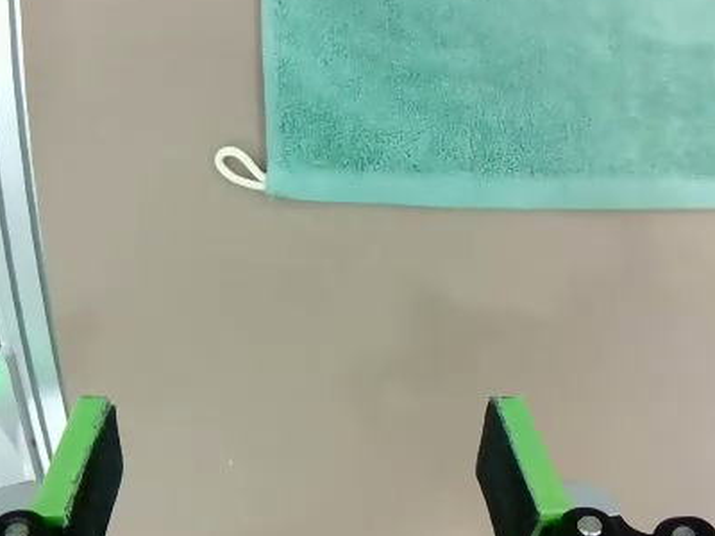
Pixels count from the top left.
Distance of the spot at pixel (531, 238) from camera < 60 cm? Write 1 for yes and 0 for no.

1

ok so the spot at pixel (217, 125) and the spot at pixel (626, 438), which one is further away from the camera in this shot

Farther: the spot at pixel (626, 438)

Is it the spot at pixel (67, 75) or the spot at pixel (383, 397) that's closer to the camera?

The spot at pixel (67, 75) is closer.

